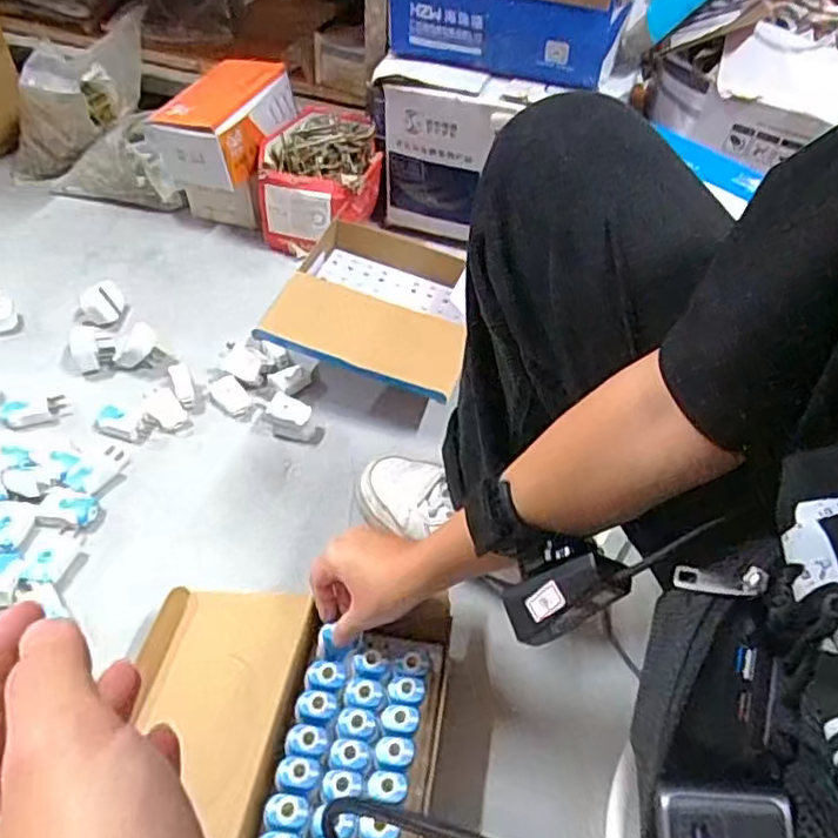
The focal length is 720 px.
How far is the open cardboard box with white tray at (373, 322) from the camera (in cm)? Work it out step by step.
Edge pixels: (265, 313), (458, 380)
Actual size: about 24.3 cm
Size in pixels = sqrt((458 - 265)^2 + (380 - 313)^2) = 204 px
Depth = focal length * actual size / size in pixels = 720 * 24.3 / 204 = 85.8 cm
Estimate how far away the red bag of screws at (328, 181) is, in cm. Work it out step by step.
Edge pixels: (306, 107), (306, 256)
Actual size: about 20.6 cm
Size in pixels = 256 - 107 = 149 px
Depth = focal length * actual size / size in pixels = 720 * 20.6 / 149 = 99.5 cm
